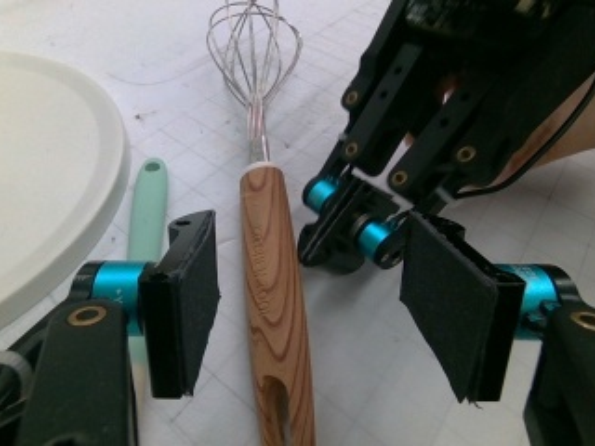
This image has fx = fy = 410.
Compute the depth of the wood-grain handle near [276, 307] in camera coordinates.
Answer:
It's about 14.1 cm away.
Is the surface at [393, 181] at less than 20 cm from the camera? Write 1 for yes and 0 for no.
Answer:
1
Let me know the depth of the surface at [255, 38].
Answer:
About 29.8 cm from the camera.
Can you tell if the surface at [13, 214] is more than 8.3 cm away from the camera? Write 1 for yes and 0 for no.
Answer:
1
